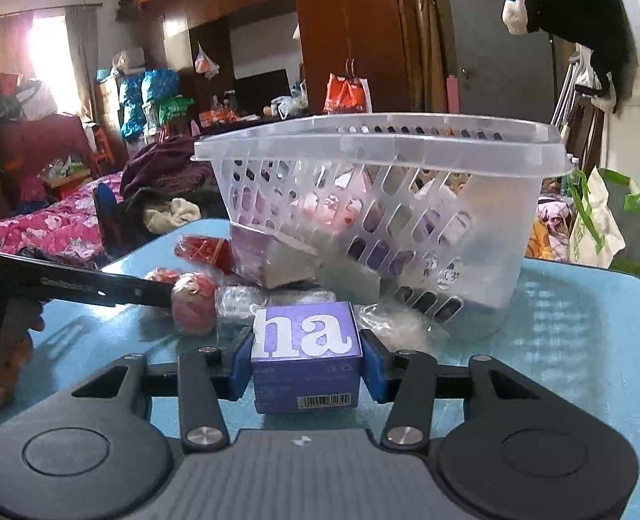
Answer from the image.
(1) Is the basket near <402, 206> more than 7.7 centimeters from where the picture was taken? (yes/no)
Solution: Yes
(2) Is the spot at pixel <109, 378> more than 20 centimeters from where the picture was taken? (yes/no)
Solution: No
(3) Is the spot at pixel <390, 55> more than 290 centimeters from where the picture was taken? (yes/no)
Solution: No
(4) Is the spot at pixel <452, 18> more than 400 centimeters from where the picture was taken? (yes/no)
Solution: No
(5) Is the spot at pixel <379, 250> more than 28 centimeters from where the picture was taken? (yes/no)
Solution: No
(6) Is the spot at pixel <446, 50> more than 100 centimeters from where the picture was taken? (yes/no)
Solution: Yes
